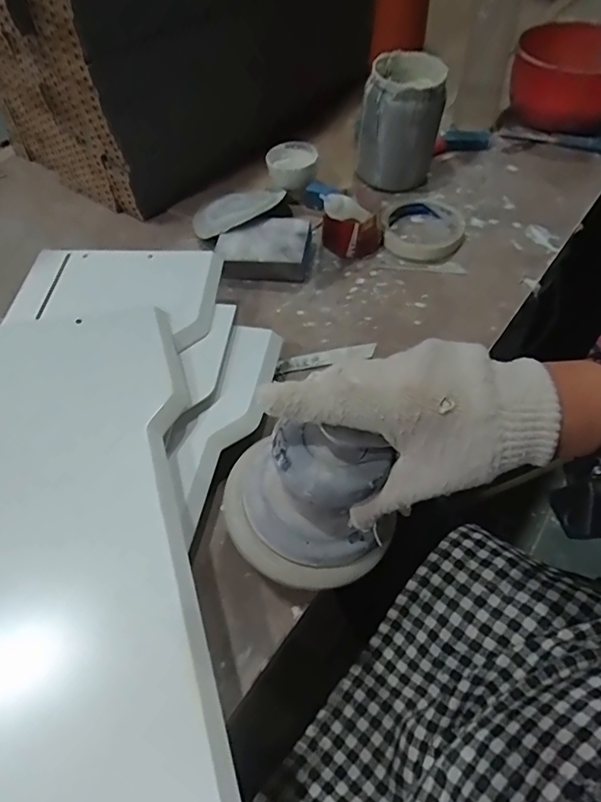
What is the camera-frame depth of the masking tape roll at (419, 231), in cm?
58.4
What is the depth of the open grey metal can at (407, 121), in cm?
60.5
